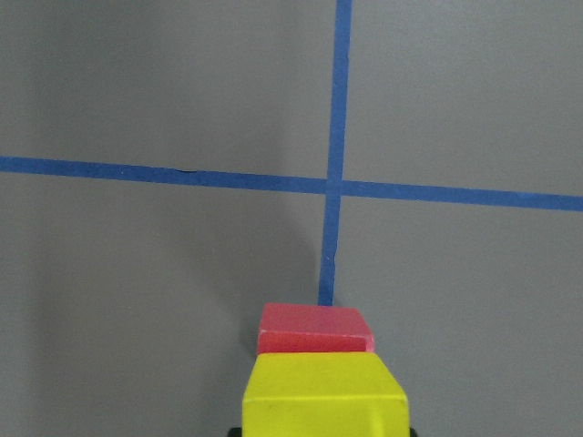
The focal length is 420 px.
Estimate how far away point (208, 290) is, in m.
0.28
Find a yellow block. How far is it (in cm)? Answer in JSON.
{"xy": [324, 397], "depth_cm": 14.6}
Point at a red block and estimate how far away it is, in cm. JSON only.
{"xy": [314, 329], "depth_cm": 20.1}
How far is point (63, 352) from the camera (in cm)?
27.8
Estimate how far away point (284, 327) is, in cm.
20.1
